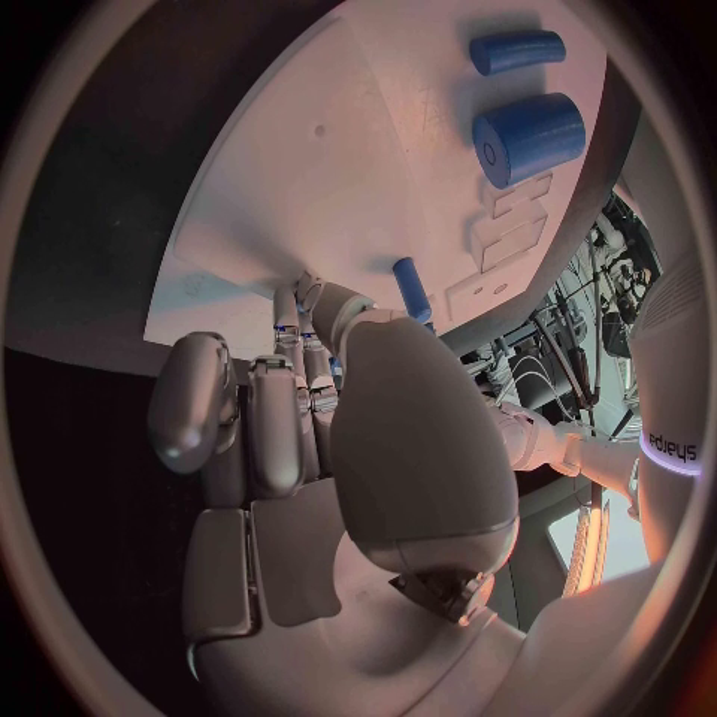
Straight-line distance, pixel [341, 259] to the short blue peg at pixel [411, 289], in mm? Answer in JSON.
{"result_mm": 50}

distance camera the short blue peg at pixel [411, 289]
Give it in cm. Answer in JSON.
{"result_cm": 13.1}

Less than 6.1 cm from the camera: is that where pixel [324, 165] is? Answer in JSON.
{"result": false}

